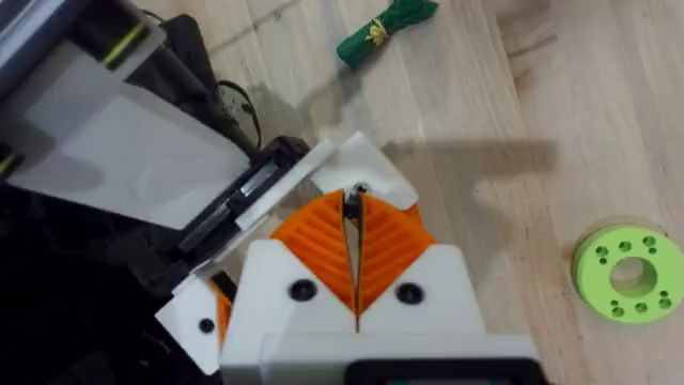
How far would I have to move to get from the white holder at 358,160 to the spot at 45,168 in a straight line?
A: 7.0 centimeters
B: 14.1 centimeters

B

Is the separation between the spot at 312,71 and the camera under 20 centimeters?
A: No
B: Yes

A

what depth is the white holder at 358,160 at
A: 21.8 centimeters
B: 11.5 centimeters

A

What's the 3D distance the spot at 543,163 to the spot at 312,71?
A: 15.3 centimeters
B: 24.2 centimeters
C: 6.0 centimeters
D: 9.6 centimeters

B

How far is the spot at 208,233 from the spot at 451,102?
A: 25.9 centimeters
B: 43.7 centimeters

A

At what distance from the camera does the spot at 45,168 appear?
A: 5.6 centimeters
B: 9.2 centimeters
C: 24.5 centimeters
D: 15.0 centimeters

D

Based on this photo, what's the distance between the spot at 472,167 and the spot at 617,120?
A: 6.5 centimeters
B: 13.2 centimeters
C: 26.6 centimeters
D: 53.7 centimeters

B

